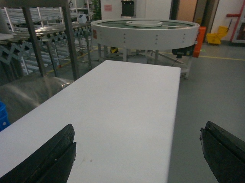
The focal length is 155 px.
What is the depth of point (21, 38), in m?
1.535
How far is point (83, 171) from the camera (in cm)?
34.5
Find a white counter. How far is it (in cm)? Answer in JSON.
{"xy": [122, 106], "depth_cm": 58.3}
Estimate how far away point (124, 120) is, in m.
0.508
